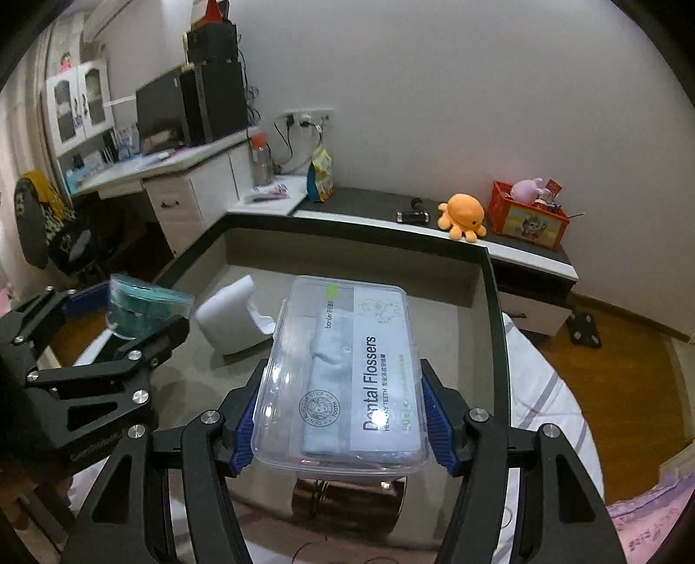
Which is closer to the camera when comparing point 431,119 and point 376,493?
point 376,493

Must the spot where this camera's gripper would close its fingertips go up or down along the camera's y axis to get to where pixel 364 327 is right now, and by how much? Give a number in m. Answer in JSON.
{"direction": "up", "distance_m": 0.024}

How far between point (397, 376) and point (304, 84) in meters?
1.249

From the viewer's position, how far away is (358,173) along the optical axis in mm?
1128

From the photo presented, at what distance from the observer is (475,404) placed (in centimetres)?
15.2

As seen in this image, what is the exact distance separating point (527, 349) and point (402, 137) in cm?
104.6

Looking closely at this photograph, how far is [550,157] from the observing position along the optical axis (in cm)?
75.8

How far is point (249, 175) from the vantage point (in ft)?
3.575

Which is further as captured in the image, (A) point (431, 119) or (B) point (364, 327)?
(A) point (431, 119)

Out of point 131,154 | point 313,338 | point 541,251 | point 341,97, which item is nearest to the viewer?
point 313,338

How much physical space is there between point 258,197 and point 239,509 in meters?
1.126

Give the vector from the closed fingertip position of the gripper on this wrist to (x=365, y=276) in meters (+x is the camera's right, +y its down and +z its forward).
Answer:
(0.022, -0.057, 0.129)

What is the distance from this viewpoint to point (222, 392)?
7.03 inches

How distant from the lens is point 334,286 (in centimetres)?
12.5

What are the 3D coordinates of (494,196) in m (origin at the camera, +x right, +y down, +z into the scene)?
(0.631, -0.415, 0.915)

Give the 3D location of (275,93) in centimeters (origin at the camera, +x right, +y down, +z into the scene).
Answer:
(-30.4, -93.2, 93.5)

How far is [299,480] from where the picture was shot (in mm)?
102

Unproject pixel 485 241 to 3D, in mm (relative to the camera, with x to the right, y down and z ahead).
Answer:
(519, -204, 853)

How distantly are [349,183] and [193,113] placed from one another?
0.781m

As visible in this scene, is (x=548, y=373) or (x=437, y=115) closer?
(x=548, y=373)

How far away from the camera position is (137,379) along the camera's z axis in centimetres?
8.7

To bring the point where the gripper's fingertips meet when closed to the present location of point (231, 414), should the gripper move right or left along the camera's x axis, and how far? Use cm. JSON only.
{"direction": "left", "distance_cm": 3.7}

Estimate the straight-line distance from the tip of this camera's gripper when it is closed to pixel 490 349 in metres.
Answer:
0.103

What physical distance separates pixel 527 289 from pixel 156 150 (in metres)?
1.942

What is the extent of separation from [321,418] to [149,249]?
219.0cm

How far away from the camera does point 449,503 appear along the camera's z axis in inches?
4.63

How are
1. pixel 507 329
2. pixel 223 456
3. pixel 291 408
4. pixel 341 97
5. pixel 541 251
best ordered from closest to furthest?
1. pixel 223 456
2. pixel 291 408
3. pixel 507 329
4. pixel 541 251
5. pixel 341 97
